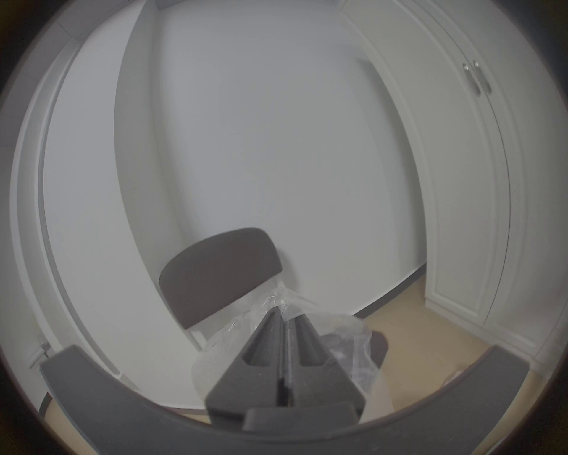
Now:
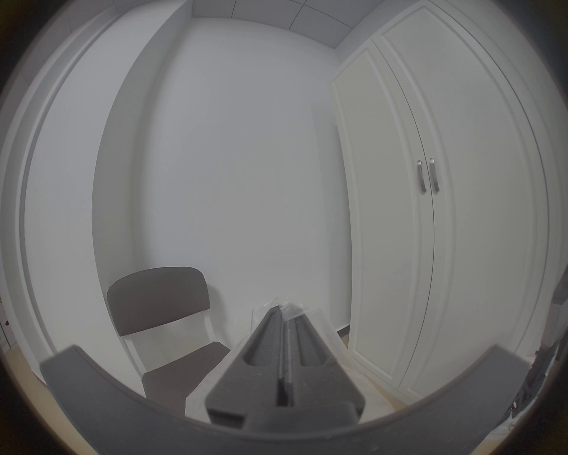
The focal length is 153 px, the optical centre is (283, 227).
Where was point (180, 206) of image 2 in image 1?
[220, 166]
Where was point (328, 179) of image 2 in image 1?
[368, 111]
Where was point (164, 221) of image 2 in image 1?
[207, 188]
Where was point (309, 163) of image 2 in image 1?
[344, 97]
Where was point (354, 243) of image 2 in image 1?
[420, 168]
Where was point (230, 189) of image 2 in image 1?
[271, 136]
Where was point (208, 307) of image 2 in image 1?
[279, 269]
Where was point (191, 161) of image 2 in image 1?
[219, 119]
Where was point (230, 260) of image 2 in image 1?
[290, 213]
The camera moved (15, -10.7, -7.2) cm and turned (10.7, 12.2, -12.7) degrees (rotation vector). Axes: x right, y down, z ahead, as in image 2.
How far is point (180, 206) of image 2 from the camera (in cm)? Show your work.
Match in image 1: (220, 166)
Lens distortion: too large to triangulate
Depth by eye ~ 62.8 cm
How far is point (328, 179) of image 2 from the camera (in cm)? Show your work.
Match in image 1: (368, 111)
Lens distortion: too large to triangulate
Depth by eye ~ 95.1 cm
